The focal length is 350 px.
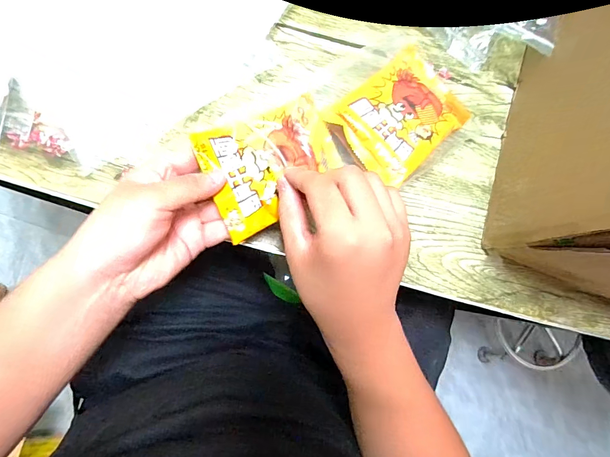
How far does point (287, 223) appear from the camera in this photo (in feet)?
0.82

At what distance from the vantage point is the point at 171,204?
0.24m

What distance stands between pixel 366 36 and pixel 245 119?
17.8 centimetres

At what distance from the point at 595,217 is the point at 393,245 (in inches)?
5.14

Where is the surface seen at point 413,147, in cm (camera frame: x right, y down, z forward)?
(9.9, -7.4, 31.9)

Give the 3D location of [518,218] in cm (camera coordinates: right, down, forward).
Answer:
(18.3, -0.9, 30.2)

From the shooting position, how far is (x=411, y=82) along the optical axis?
334 millimetres

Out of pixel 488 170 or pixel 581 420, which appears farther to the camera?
pixel 581 420

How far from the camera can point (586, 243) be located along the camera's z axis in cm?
23.8

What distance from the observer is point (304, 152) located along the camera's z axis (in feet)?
0.94

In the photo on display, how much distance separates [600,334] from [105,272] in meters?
0.45

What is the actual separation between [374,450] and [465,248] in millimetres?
202

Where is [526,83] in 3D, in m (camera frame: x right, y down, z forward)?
(0.226, -0.148, 0.358)

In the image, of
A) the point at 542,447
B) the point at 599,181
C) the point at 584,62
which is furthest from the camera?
the point at 542,447

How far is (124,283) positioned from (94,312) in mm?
27

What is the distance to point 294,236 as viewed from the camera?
246 mm

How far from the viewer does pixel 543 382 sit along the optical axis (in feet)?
3.68

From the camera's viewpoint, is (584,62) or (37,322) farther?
(584,62)

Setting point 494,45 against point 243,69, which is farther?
point 494,45

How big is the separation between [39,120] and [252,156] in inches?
8.16

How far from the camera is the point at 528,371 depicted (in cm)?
112.6

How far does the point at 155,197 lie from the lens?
23.8cm

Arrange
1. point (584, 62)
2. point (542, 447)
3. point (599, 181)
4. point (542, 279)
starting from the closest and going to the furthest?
point (599, 181), point (584, 62), point (542, 279), point (542, 447)
